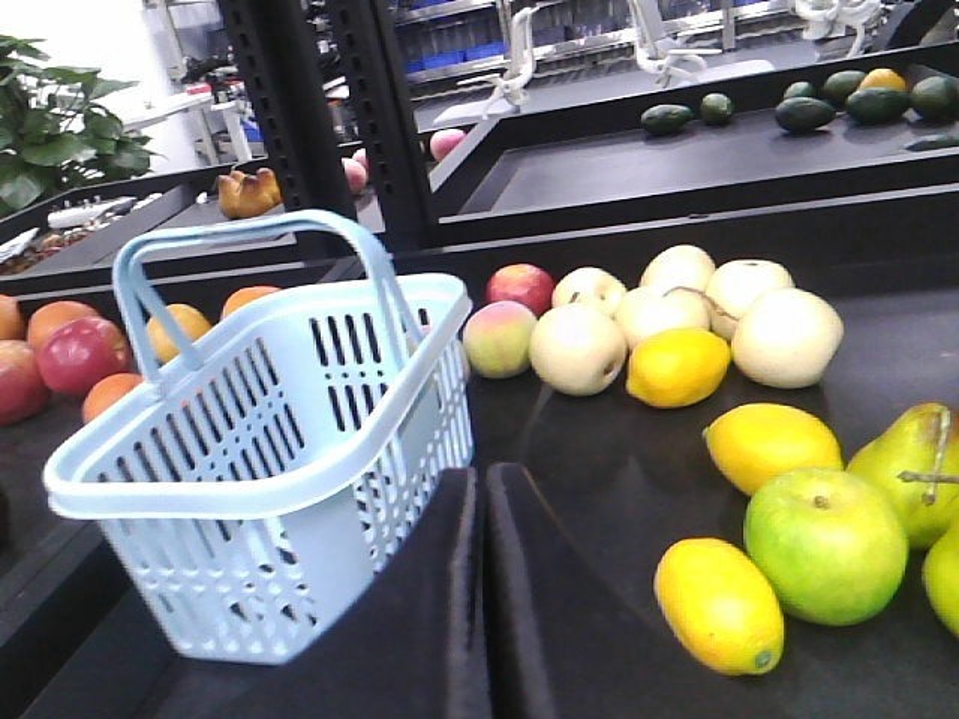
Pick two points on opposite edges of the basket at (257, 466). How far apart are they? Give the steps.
Physical size: about 28.8 cm
Endpoints: (192, 656), (343, 217)
Apparent size = sqrt((343 - 192)^2 + (656 - 217)^2) = 464 px
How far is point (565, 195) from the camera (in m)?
1.242
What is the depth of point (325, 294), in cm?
61.3
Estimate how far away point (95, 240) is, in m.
1.546
